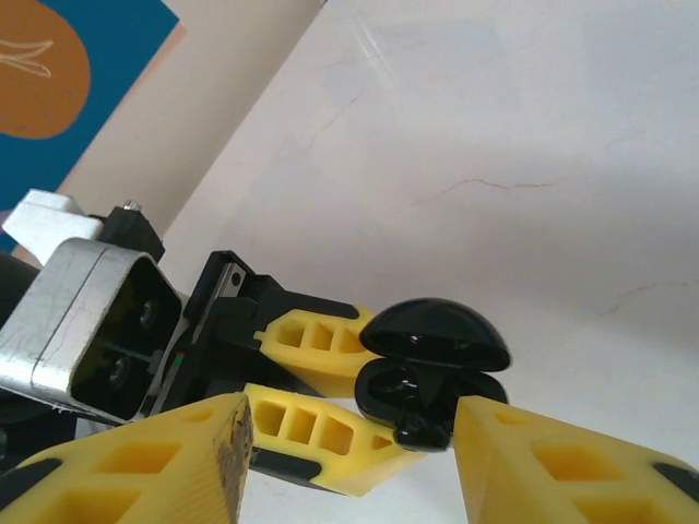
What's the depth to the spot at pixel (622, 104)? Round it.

approx. 32 cm

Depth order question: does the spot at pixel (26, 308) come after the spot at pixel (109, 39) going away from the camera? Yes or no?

no

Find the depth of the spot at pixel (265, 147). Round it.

approx. 57 cm

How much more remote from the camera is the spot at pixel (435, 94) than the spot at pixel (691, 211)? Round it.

approx. 17 cm

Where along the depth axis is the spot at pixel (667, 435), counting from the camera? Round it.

approx. 23 cm

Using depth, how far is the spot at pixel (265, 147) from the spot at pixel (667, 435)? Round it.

approx. 51 cm

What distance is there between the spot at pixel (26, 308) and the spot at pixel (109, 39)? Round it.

approx. 59 cm

